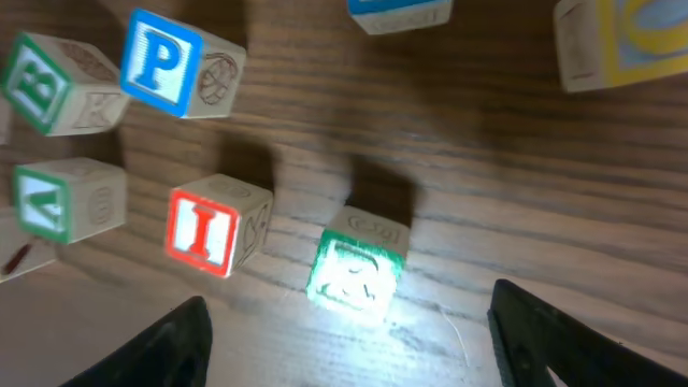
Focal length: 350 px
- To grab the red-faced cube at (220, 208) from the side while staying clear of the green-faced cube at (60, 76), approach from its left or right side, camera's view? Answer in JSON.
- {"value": "right"}
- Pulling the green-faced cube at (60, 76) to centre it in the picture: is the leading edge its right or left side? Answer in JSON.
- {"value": "right"}
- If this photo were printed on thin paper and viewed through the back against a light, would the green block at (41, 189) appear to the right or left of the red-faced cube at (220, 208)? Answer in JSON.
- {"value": "right"}
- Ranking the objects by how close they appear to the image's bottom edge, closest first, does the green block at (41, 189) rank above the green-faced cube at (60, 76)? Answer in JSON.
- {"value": "yes"}
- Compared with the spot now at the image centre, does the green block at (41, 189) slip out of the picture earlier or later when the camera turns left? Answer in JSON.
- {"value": "later"}
